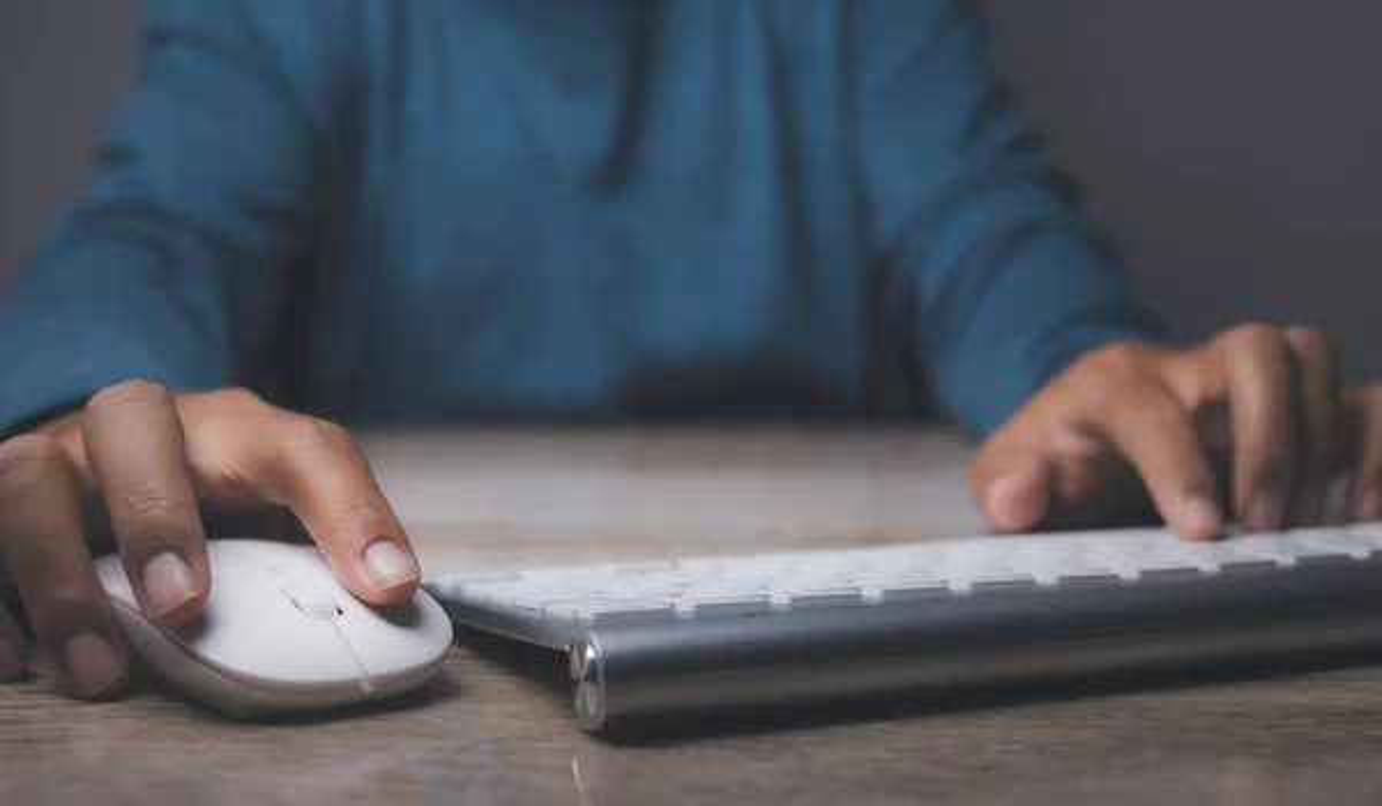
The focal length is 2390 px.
closer one (point x=1185, y=427, the white computer mouse at x=282, y=636): The white computer mouse at x=282, y=636
Euclidean distance the white computer mouse at x=282, y=636 to point x=758, y=687: 0.113 m
viewer distance to point x=758, y=687: 0.545 m
point x=261, y=657 distance to camera: 0.555 m
point x=779, y=671 camera depth: 0.545 m
